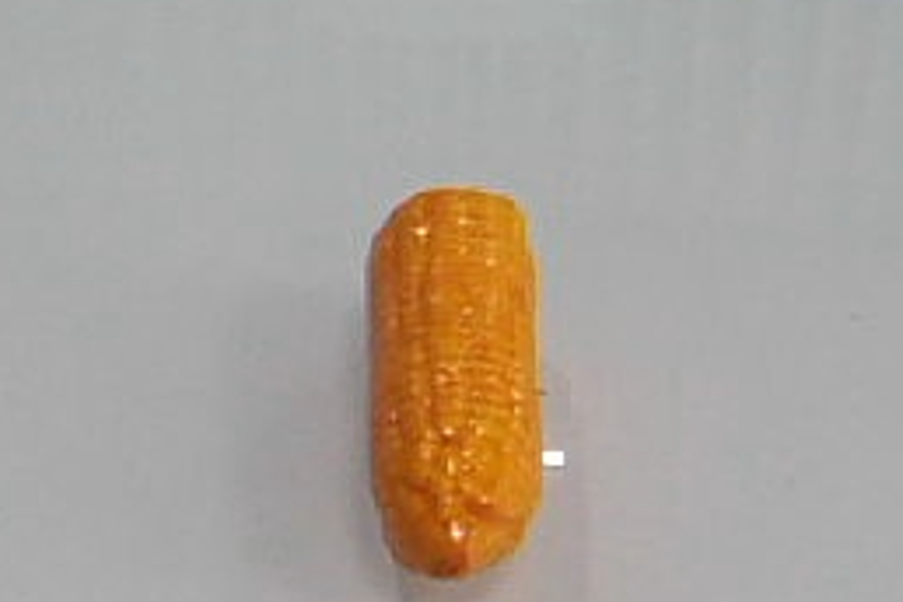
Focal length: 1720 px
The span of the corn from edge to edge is 4cm.
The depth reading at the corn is 39cm.
